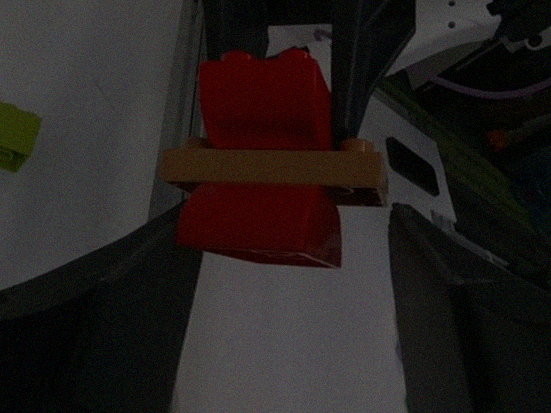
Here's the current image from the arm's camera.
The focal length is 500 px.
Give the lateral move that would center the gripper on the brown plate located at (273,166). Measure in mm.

4 millimetres to the left

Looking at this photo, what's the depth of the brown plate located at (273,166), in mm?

About 134 millimetres

